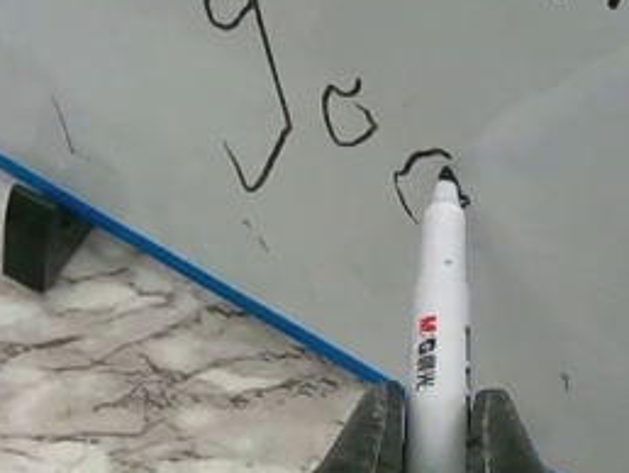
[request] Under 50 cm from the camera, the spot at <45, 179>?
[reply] yes
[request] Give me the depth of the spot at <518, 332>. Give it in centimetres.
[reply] 19.7 cm
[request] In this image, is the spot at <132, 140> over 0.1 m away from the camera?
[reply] yes
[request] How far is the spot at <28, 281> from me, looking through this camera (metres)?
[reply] 0.285 m
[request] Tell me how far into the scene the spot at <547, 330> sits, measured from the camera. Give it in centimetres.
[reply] 19.2 cm
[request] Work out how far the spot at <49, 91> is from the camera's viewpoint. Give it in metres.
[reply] 0.247 m
